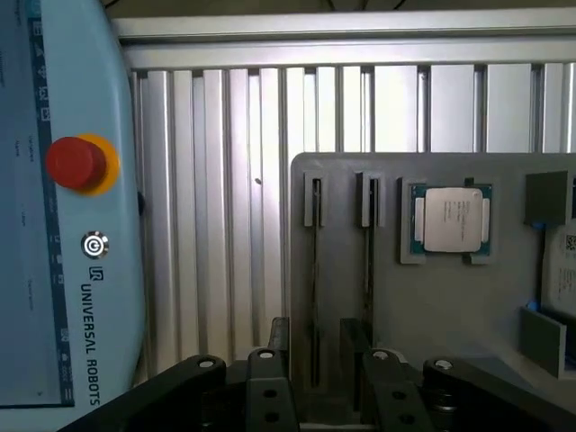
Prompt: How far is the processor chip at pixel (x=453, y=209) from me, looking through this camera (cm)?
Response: About 23.1 cm.

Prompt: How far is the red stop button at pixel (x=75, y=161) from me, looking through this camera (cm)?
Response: About 19.6 cm.

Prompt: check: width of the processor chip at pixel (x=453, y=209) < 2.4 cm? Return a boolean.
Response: False

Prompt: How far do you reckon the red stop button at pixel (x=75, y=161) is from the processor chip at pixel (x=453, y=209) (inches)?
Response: About 9.1 in.

